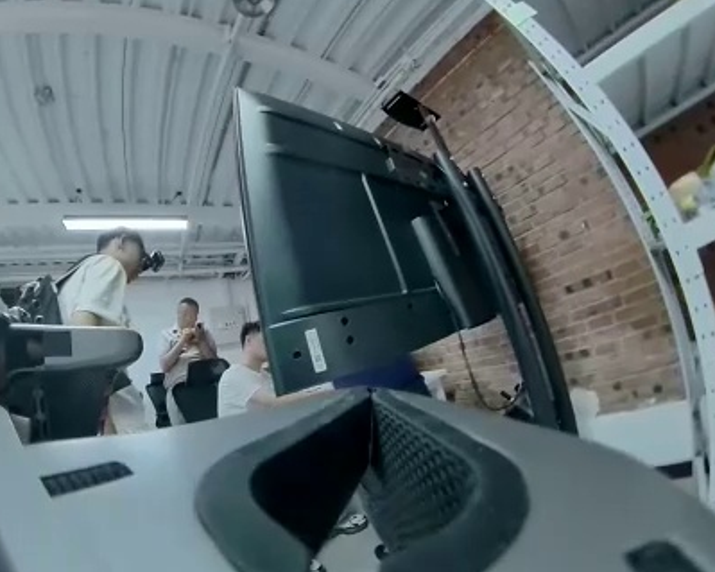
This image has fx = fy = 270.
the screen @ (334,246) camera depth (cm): 50
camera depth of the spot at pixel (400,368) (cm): 106
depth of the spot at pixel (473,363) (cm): 144
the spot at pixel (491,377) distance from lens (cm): 136
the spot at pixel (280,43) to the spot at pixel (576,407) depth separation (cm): 31
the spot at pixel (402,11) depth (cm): 124
